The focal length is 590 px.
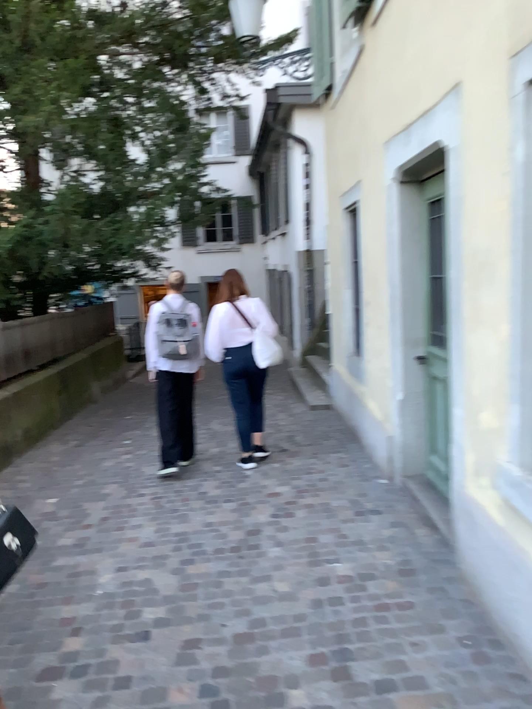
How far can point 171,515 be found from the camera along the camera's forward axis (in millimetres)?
4020

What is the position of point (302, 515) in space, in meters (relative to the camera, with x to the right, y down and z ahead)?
(0.24, 1.09, 3.82)

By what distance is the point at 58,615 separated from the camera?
2.84 metres

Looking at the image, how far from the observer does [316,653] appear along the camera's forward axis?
2344mm

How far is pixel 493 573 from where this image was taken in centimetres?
244

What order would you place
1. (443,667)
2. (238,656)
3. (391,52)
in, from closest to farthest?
(443,667)
(238,656)
(391,52)

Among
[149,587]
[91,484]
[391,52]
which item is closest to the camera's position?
[149,587]

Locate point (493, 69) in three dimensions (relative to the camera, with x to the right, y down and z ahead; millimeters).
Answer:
(871, -1058, 2240)

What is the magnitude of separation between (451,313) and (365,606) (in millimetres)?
1721

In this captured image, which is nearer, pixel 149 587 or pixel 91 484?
pixel 149 587

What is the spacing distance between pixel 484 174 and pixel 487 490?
1.33m

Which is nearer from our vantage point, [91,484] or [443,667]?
[443,667]

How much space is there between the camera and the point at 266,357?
4.83 metres

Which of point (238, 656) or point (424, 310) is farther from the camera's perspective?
point (424, 310)

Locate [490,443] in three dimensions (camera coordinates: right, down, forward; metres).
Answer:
(0.96, 0.41, 2.51)

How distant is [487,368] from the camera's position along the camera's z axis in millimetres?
2486

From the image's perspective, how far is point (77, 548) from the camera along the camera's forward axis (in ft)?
11.8

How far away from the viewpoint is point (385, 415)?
176 inches

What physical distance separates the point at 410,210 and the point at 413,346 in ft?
2.90

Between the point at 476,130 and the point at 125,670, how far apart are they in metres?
2.61

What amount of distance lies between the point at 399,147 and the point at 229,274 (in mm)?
1836

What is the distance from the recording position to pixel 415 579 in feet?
9.35

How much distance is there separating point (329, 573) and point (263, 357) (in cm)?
214
